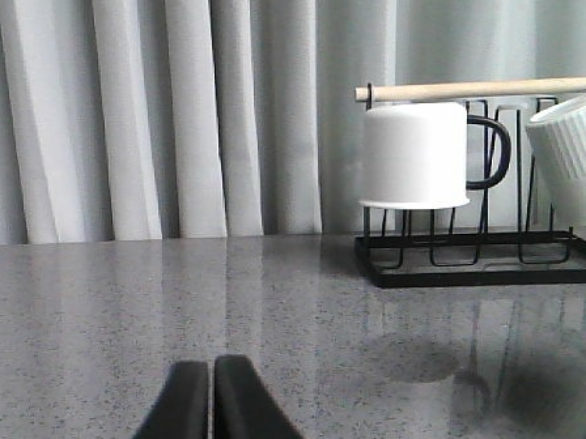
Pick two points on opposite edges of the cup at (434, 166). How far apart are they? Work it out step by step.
Real span ≈ 8.8 cm
Endpoints: (434, 103), (434, 208)
Span in pixels = 208 - 103 = 105 px
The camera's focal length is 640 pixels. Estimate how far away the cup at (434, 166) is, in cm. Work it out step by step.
Distance from the camera = focal length * real span / span in pixels = 640 * 8.8 / 105 = 53.6 cm
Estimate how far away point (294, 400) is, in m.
0.403
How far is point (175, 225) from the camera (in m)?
0.817
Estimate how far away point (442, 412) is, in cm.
38.5
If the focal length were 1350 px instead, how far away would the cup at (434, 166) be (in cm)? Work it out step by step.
Distance from the camera = focal length * real span / span in pixels = 1350 * 8.8 / 105 = 113.1 cm
